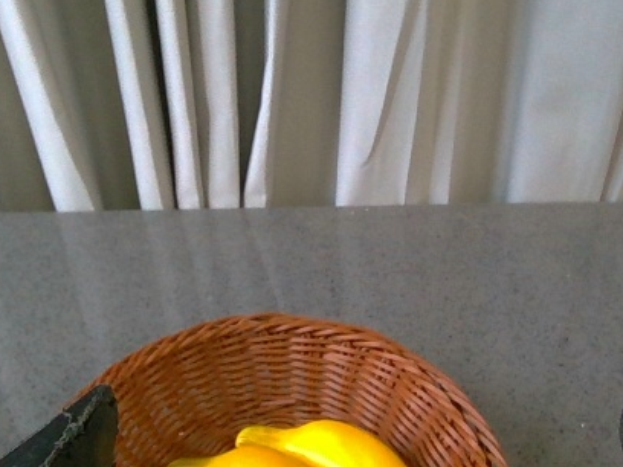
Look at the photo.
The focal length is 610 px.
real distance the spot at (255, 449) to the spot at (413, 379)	98 mm
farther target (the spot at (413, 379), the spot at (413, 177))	the spot at (413, 177)
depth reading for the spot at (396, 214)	647 mm
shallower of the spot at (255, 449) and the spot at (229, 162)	the spot at (255, 449)
